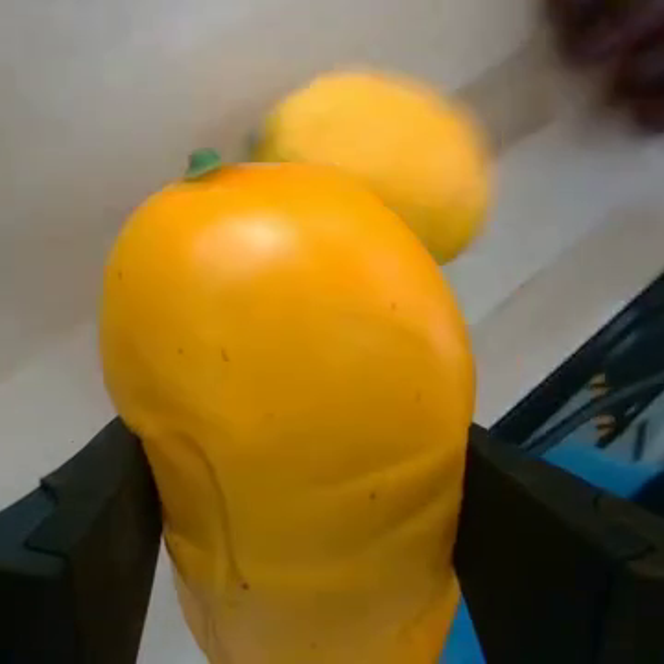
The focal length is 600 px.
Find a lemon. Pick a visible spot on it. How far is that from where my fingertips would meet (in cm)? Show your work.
Where the fingertips would meet: at (310, 441), depth ≈ 11.0 cm
Lemon: at (379, 150), depth ≈ 13.1 cm
Ahead = object depth - fingertip depth = 13.1 - 11.0 = 2.1 cm
Right of the fingertips ≈ 1.7 cm
Down from the fingertips ≈ -6.0 cm
Straight-line distance = √(ahead² + right² + down²) = √(2.1² + 1.7² + (-6.0)²) = 6.6 cm
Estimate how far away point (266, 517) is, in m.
0.085
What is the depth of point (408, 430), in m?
0.084
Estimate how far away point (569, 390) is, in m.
0.261
